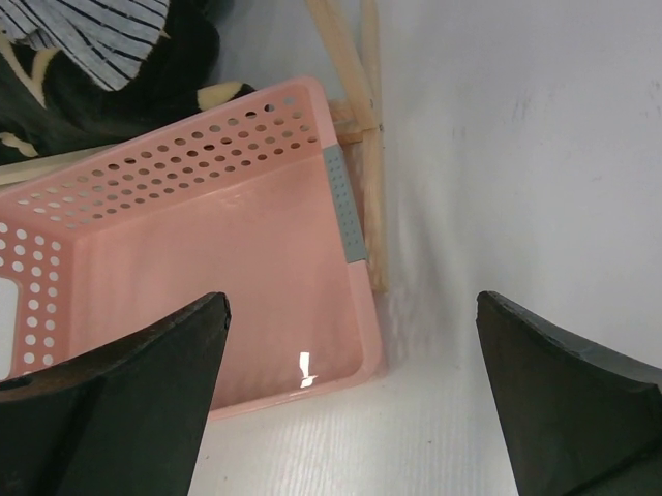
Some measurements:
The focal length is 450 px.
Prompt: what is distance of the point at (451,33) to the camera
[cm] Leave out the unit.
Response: 38.4

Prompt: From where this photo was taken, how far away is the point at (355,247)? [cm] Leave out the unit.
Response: 25.2

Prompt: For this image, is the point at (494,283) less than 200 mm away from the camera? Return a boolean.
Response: false

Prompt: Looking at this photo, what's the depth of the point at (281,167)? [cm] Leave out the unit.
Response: 38.6

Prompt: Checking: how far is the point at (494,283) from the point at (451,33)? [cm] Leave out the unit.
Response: 22.8

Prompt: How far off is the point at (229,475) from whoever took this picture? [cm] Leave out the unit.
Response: 31.5

